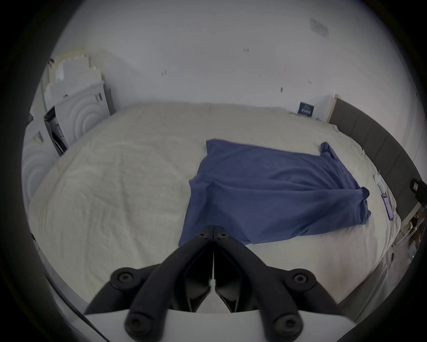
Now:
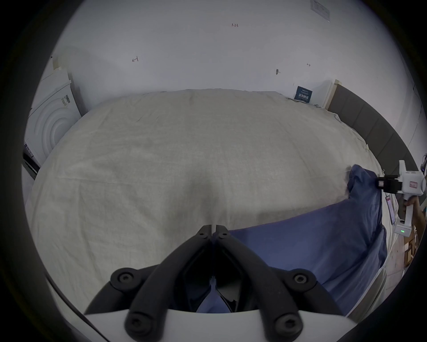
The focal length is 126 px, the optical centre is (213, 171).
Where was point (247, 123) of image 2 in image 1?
[250, 128]
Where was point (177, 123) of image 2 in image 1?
[199, 125]
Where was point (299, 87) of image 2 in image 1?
[301, 103]
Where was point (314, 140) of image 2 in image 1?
[304, 142]
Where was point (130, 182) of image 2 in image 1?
[166, 153]
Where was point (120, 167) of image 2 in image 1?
[158, 146]
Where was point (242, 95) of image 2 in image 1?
[250, 109]
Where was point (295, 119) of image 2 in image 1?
[291, 127]
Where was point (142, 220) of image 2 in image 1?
[174, 173]
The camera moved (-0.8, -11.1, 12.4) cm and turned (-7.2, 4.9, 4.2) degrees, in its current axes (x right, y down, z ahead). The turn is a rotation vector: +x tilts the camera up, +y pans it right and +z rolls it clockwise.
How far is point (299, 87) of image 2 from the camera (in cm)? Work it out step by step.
Same point in image 1: (301, 103)
Lens distortion: too large to triangulate
Estimated depth: about 71.8 cm
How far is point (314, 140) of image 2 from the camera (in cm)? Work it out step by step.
Same point in image 1: (304, 142)
Lens distortion: too large to triangulate
Estimated depth: about 36.6 cm
